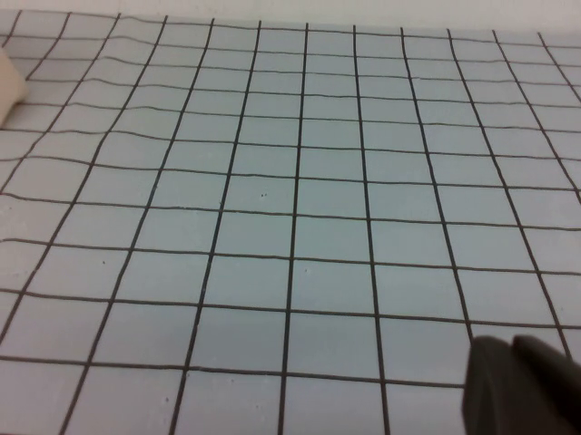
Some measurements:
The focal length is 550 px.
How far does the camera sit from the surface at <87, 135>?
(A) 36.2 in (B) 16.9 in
B

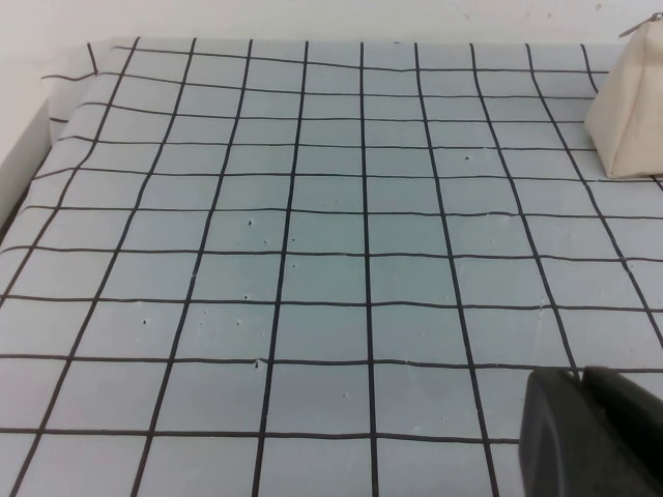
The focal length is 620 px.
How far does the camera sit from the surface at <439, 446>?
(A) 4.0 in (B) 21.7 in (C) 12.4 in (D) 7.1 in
C

